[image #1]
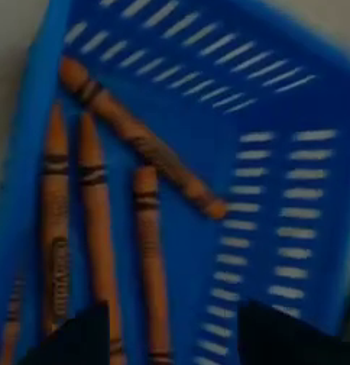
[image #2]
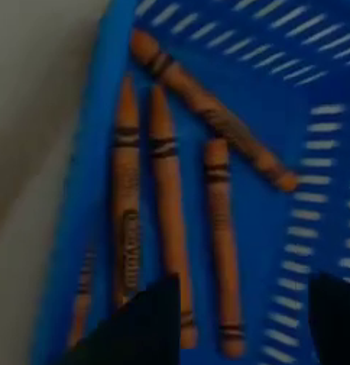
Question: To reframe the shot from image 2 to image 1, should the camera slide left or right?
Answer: right

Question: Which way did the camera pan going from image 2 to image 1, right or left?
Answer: right

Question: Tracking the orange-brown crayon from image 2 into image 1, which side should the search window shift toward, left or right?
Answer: left

